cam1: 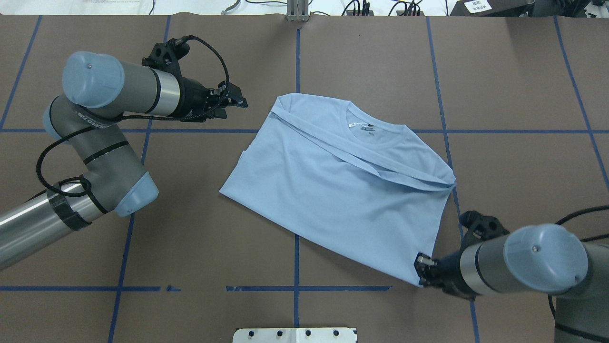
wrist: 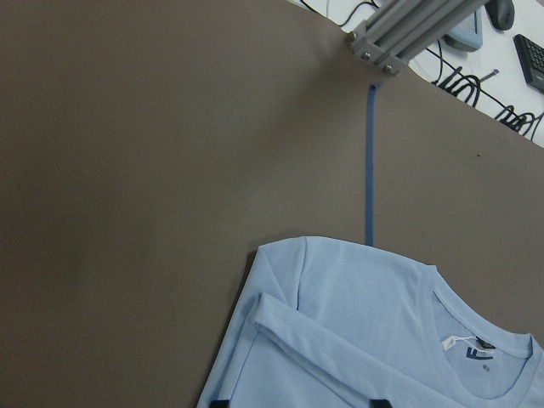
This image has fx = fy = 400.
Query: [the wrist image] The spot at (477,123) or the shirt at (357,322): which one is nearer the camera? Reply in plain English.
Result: The closer one is the shirt at (357,322).
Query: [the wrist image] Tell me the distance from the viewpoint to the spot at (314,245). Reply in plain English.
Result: Roughly 13.1 in from the viewpoint.
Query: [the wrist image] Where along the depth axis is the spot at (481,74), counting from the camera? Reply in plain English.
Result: Approximately 31.5 in.
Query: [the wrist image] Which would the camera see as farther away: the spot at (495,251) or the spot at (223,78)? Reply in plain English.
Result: The farther one is the spot at (495,251).
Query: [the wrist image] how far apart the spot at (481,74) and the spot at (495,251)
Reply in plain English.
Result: It's about 19.3 in.
